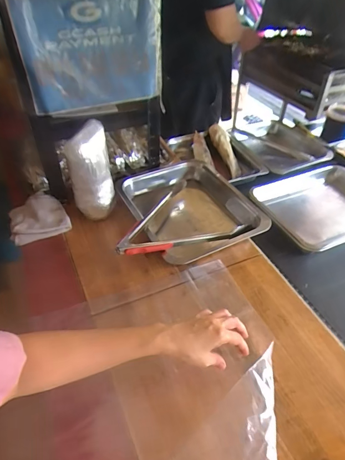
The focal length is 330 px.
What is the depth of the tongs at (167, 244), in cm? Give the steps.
Opposite edges: (116, 249), (247, 225)
Real span ≈ 31.4 cm
Span in the image = √((247 − 116)² + (249 − 225)²) = 133 px
Distance = focal length × real span / span in the image = 330 × 31.4 / 133 = 77.9 cm
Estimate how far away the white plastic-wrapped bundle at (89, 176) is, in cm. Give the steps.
Opposite edges: (86, 123), (102, 219)
Real span ≈ 23.0 cm
Span in the image = √((102 − 86)² + (219 − 123)²) = 97 px
Distance = focal length × real span / span in the image = 330 × 23.0 / 97 = 78.2 cm
